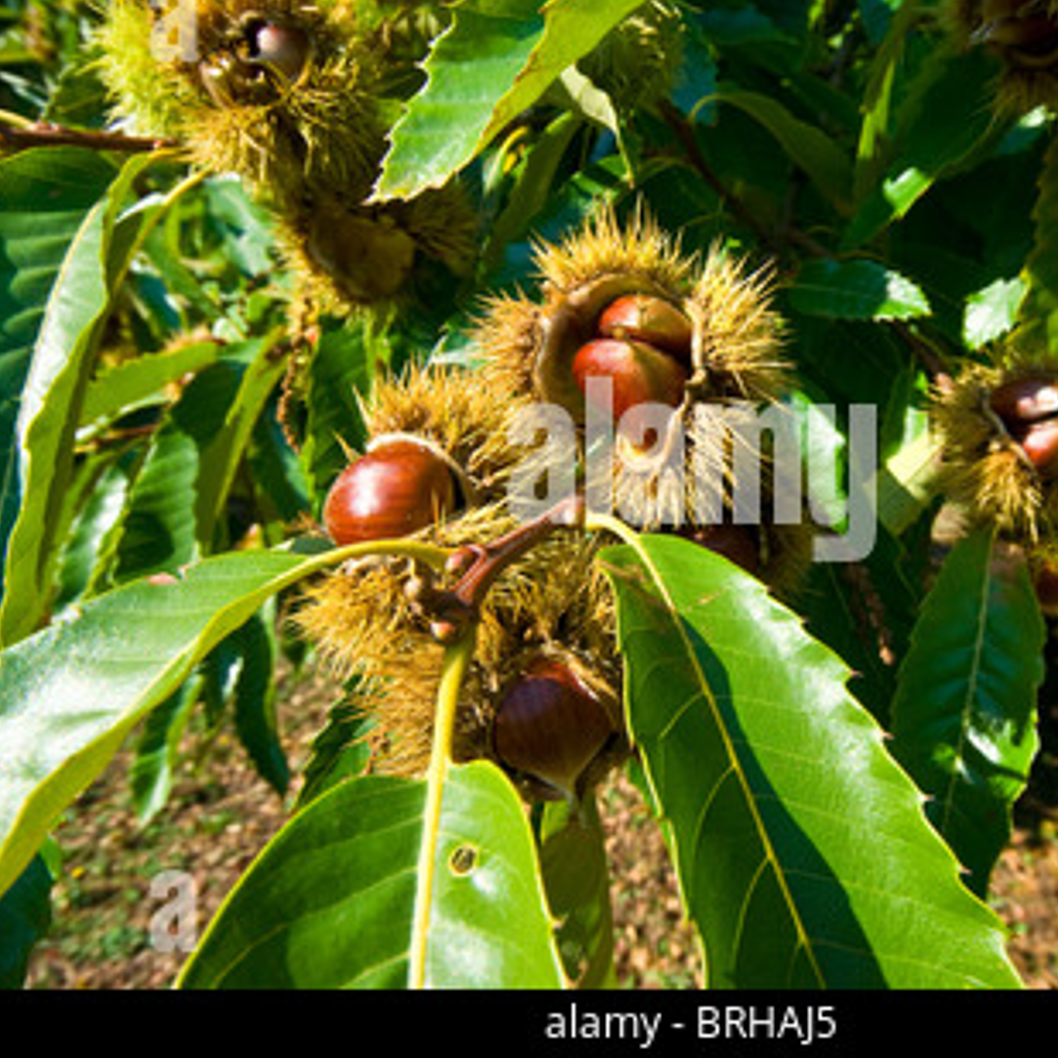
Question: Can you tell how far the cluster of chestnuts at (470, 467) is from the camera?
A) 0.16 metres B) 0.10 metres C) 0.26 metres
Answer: C

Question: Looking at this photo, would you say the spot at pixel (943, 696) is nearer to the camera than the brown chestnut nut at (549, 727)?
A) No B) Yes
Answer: A

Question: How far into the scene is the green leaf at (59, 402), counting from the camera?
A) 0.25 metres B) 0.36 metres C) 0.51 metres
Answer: A

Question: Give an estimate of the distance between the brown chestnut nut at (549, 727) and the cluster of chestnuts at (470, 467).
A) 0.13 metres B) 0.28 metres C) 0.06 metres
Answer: C

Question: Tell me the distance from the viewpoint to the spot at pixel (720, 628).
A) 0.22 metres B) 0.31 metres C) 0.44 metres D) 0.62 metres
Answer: A

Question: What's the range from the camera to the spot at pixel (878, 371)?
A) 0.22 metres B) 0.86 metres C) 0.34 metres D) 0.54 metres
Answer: C

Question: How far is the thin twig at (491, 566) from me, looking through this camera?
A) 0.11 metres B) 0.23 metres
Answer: B

